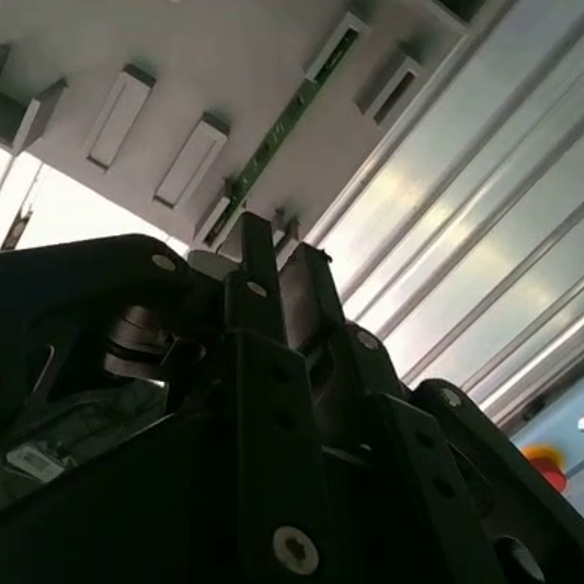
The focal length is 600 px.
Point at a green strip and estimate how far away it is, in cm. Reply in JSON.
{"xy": [307, 92], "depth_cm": 30.9}
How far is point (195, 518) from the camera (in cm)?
7.2
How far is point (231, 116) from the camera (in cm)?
32.5
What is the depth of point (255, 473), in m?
0.07
